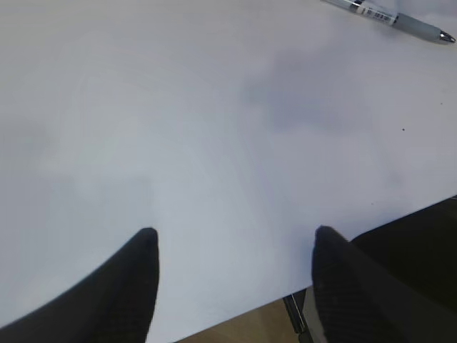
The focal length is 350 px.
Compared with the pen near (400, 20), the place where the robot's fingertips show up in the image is lower.
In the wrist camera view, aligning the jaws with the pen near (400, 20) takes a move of 14.7 cm right and 7.6 cm up.
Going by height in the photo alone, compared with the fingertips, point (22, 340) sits lower.
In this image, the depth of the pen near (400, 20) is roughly 31.0 cm.
